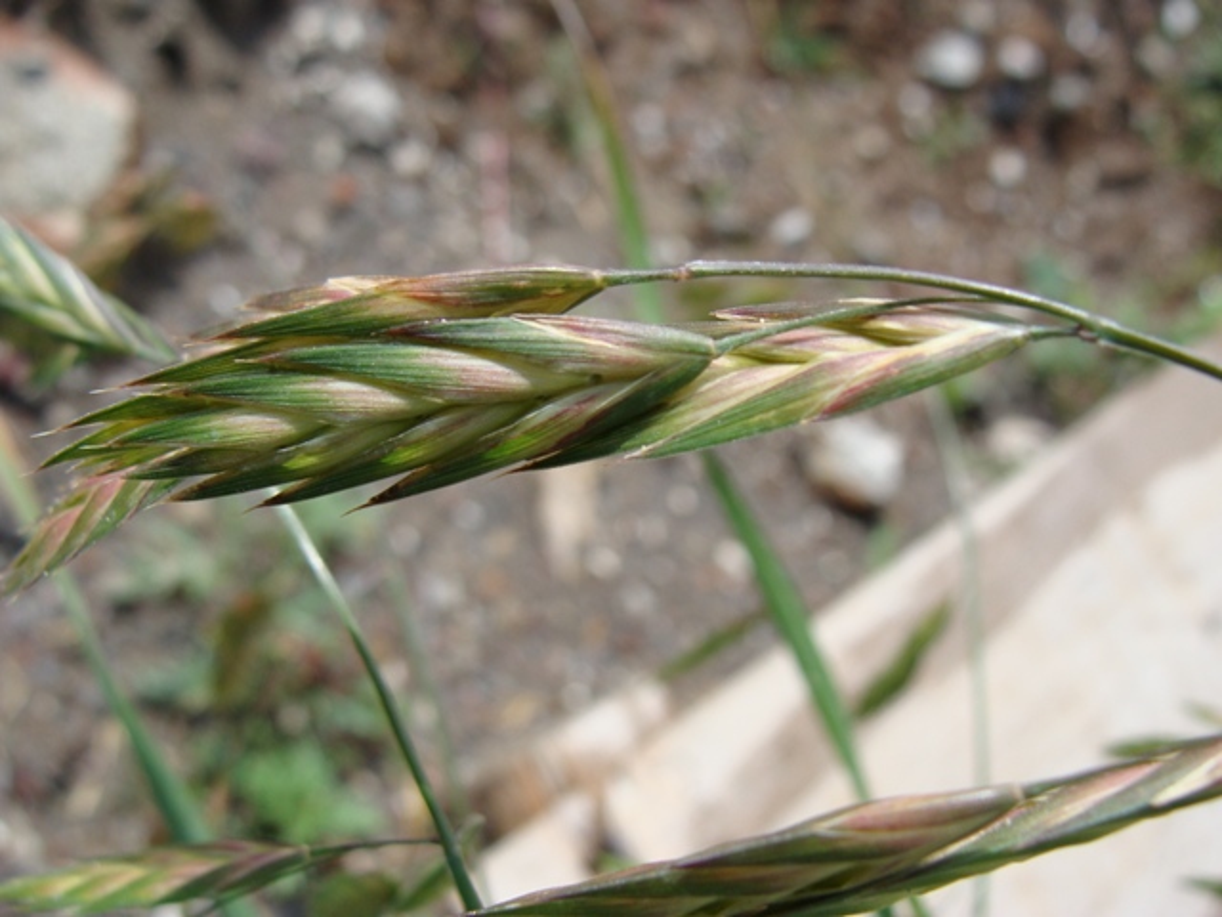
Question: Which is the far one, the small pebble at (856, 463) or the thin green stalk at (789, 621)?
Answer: small pebble

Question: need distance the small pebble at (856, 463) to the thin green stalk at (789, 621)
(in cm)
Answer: 20.1

